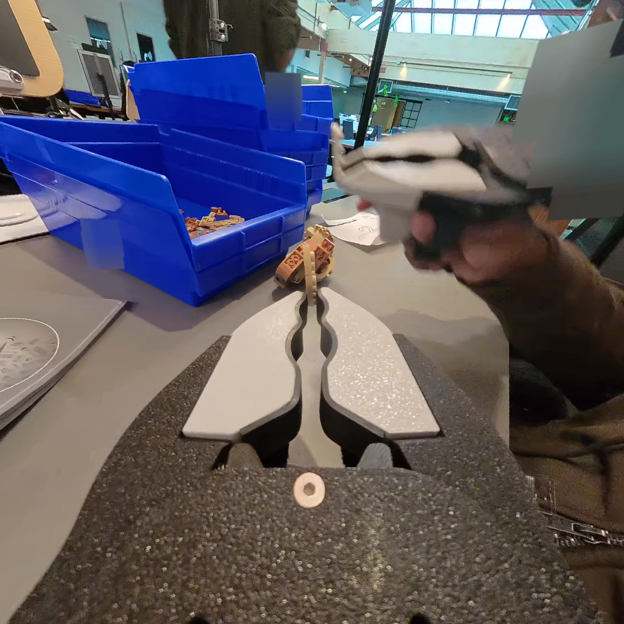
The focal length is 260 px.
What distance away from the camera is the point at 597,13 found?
280.2 centimetres

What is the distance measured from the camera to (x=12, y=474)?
0.144 m

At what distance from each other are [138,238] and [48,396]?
0.148 m

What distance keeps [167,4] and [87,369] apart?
127.3 cm

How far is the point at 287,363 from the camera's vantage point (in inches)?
3.28

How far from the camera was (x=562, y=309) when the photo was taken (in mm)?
227

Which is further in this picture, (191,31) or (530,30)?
(530,30)

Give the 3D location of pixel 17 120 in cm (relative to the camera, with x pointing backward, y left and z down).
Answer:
(-29.5, 33.2, -21.6)

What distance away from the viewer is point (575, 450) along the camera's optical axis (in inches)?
8.00

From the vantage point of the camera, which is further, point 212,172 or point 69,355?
point 212,172

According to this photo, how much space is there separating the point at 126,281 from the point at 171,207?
144 millimetres

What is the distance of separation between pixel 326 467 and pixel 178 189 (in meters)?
0.488

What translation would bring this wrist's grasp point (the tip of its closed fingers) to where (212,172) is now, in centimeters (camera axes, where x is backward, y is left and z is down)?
(-27.0, 15.7, -21.1)

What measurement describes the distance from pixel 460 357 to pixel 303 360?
0.556ft

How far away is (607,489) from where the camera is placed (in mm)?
171

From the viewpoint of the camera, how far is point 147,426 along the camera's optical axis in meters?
0.065

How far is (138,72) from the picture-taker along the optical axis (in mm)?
417

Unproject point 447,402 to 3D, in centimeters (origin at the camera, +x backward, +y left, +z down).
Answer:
(-7.1, -3.7, 2.5)

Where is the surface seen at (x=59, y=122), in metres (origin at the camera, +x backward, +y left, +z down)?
(-0.326, 0.314, -0.236)

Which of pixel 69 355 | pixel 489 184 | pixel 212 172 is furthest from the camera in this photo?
pixel 212 172

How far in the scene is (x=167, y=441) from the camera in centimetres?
6.2

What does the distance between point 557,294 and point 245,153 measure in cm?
40.2

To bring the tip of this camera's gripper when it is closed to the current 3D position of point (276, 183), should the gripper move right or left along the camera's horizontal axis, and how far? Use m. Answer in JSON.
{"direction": "left", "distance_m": 0.049}

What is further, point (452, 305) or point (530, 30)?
point (530, 30)

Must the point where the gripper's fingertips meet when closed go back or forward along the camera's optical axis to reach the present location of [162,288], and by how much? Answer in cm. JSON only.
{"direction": "forward", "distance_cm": 14.2}

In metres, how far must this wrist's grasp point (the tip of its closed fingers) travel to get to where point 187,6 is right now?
1.102

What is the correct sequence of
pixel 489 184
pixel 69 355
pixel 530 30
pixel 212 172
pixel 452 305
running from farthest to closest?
pixel 530 30, pixel 212 172, pixel 452 305, pixel 69 355, pixel 489 184
